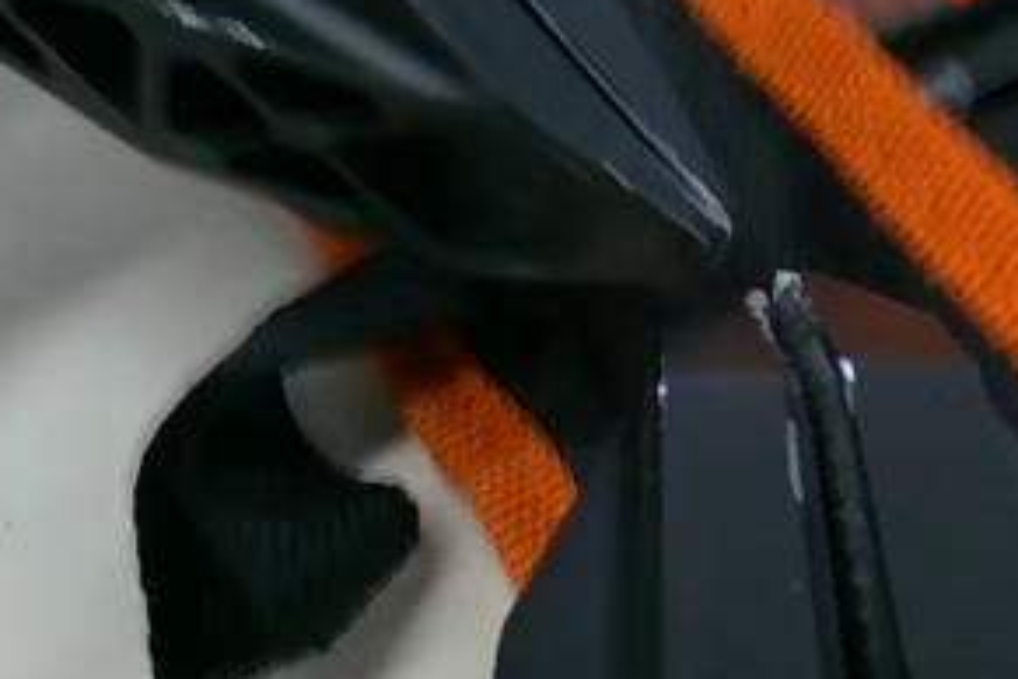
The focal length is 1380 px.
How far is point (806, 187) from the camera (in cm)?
13.7
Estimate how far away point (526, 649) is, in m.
0.06
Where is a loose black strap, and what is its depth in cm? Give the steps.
Pixel: (274, 516)
Edge pixels: (145, 452), (418, 511)
Apparent size = √((418 - 145)² + (511 - 452)²) = 279 px
True size ≈ 2.5 cm
Depth = focal length · true size / apparent size = 1380 · 2.5 / 279 = 12.4 cm
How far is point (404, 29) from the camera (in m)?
0.10
